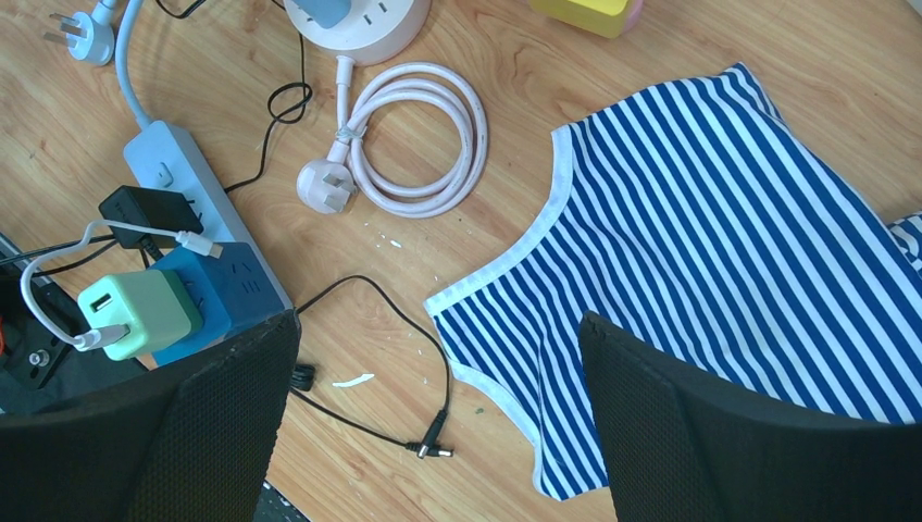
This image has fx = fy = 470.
Pulling the striped garment @ (702,236) toward the side edge of the photo it's farthest from: right or left? -> Left.
As seen from the camera, a string stretched from the green cube socket to the gripper would run in which direction, right or left? -> Right.
Left or right: which direction should I push the green cube socket to widen its gap from the photo's centre line? -> Left.
Which vertical edge of the picture, left or right, is nearest to the striped garment @ (702,236)? -> Right.
